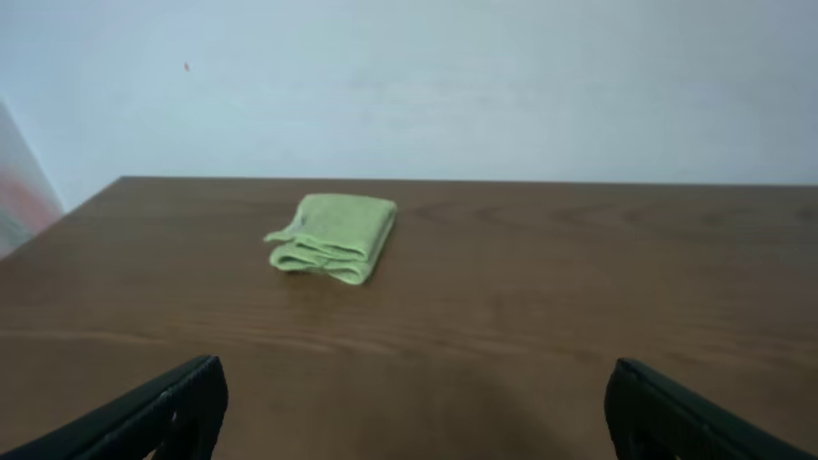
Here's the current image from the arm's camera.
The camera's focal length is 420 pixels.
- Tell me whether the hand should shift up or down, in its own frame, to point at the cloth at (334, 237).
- You'd move down.
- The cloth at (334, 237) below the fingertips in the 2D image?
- No.
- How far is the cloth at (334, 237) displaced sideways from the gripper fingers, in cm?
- Just about 8.8 cm to the left.
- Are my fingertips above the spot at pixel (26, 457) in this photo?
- Yes.
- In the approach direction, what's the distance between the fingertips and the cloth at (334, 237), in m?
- 0.350 m along the approach axis.
